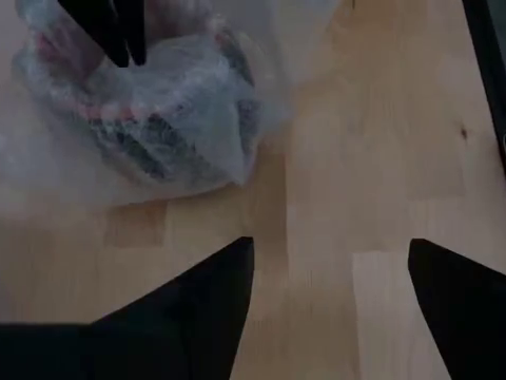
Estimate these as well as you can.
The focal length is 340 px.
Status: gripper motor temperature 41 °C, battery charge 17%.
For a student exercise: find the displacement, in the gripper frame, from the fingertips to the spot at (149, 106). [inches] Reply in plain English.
I'd say 3.0 in left, 1.6 in up and 2.3 in forward.
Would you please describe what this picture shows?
A dim close-up view shows a roundish, dark-patterned object with a pinkish rim, wrapped in translucent plastic on a light wooden surface, with dark gripper fingers at the bottom.
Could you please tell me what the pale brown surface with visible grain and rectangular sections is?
It looks like a wooden tabletop or floor.
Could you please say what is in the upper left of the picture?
It is a roundish object wrapped in translucent plastic, though I can't tell exactly what is inside.
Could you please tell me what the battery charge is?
The battery charge is 17%.
